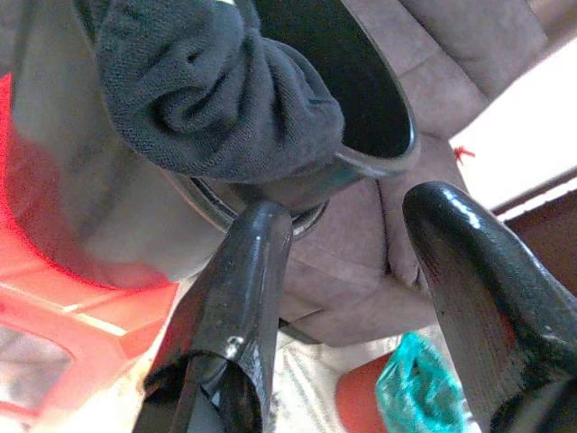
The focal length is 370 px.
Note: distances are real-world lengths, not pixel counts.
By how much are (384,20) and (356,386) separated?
39.20 inches

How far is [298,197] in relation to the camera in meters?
0.234

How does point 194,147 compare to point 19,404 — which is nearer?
point 194,147

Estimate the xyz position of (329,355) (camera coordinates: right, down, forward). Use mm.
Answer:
(129, 454, 1153)

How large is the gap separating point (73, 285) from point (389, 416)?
0.863m

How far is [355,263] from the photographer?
30.34 inches

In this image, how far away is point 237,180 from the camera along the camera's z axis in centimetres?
16.4

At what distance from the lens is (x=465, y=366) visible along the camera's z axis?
7.2 centimetres

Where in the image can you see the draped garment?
[206, 90]

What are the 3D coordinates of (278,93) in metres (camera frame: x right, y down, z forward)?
(-0.005, -0.054, 0.165)

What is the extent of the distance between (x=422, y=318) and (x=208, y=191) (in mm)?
818

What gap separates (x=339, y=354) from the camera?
3.896 feet

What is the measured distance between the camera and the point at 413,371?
3.609ft

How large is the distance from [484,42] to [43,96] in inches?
43.41

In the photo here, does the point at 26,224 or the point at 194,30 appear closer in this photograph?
the point at 194,30

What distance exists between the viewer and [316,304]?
869 mm

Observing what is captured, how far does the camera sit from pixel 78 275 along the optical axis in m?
0.329

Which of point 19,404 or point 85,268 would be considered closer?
point 85,268
